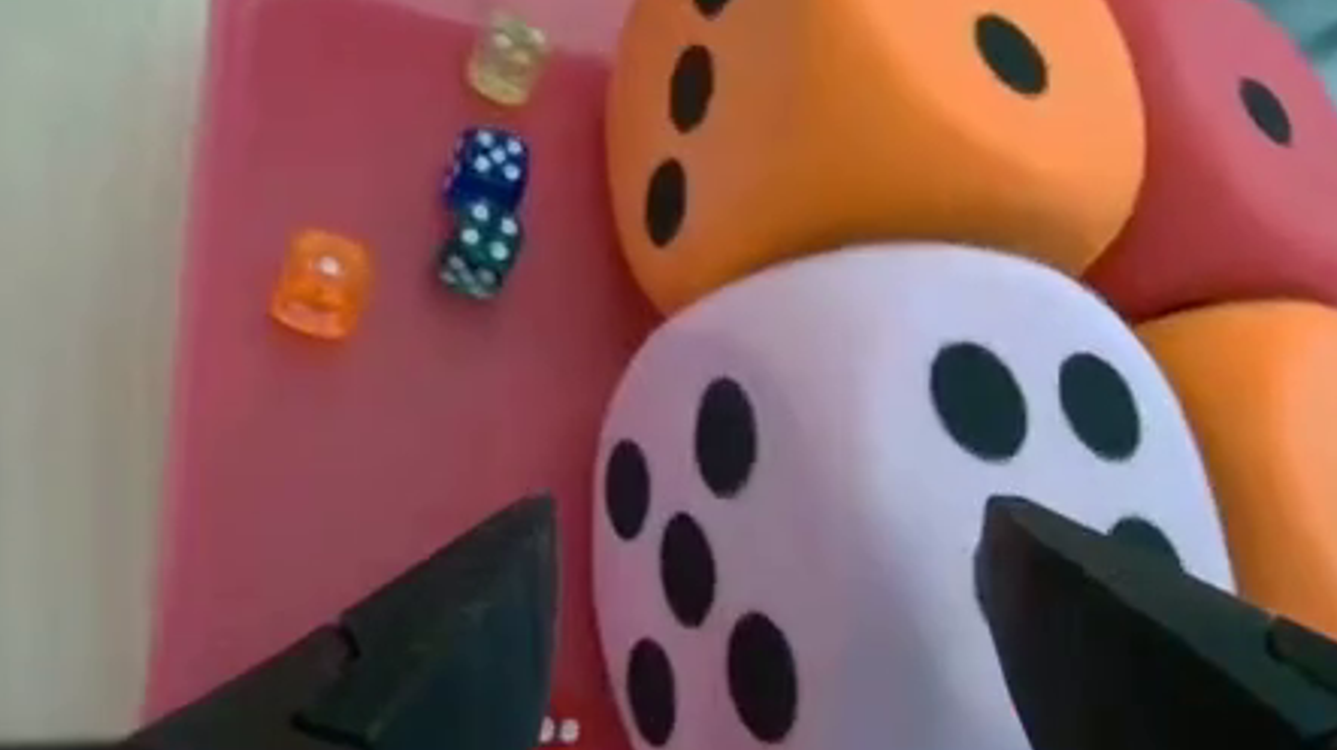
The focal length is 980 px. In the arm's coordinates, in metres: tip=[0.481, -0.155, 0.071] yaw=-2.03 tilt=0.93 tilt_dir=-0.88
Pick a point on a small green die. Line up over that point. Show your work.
Small green die: pixel (485, 246)
Where the gripper would land: (524, 664)
Offset right in the image ~ -0.018 m
Offset up in the image ~ 0.076 m
Image right, in the arm's axes = (cos(yaw), sin(yaw)) = (cos(-2.03), sin(-2.03)) = (-0.443, -0.896)
Image up, in the arm's axes = (-sin(yaw), cos(yaw)) = (0.896, -0.443)
Move = offset right * image right + offset up * image up = -0.018 * (-0.443, -0.896) + 0.076 * (0.896, -0.443) = (0.076, -0.018) m
Target = tip + move = (0.481, -0.155) + (0.076, -0.018) = (0.557, -0.173) m
Length of the move = sqrt(0.076**2 + (-0.018)**2) = 0.078 m
Lined up already (within 0.02 m)? 0.078 >= 0.02, so no
